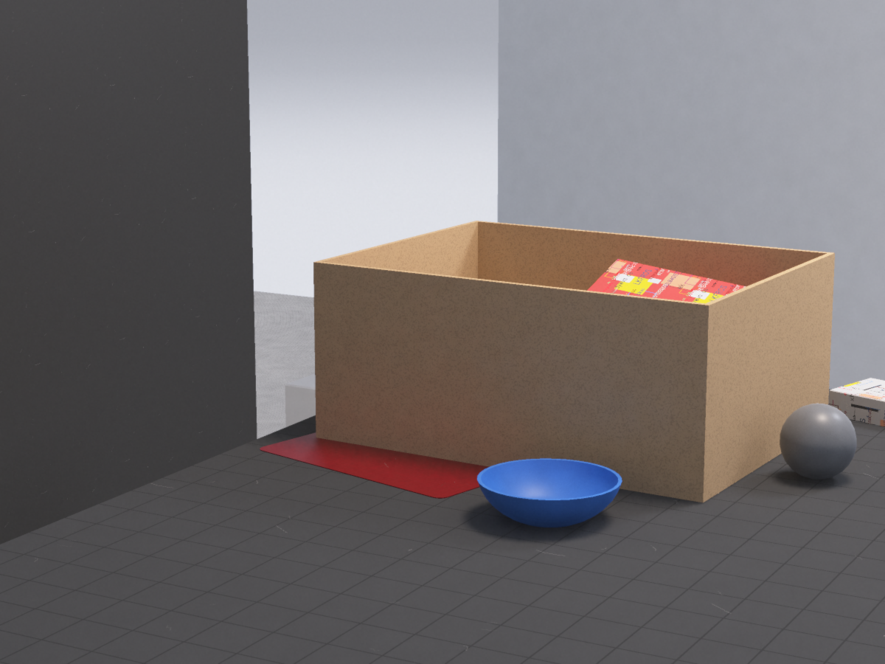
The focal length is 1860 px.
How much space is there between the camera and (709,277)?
1.850 m

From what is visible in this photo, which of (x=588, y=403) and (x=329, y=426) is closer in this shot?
(x=588, y=403)

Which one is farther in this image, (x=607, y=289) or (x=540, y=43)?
(x=540, y=43)

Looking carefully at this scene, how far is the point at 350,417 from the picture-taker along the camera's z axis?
1.746m

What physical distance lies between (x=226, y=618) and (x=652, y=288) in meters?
0.623

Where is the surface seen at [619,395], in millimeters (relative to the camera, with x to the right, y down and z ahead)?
(151, 54, 1591)

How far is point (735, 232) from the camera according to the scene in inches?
232.47

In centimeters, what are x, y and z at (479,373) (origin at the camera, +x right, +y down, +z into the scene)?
(3.3, 3.7, 166.2)

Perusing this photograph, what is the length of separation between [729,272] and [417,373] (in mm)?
351

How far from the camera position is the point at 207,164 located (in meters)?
2.205

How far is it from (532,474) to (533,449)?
73 mm

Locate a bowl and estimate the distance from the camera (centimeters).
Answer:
[549, 485], 157.2 centimeters

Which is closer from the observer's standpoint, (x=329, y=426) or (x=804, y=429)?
(x=804, y=429)

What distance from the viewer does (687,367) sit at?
1552mm

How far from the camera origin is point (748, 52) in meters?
5.758

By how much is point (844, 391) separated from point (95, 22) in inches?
34.69

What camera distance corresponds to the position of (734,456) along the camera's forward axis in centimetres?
161.7

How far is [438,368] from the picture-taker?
1.684 meters
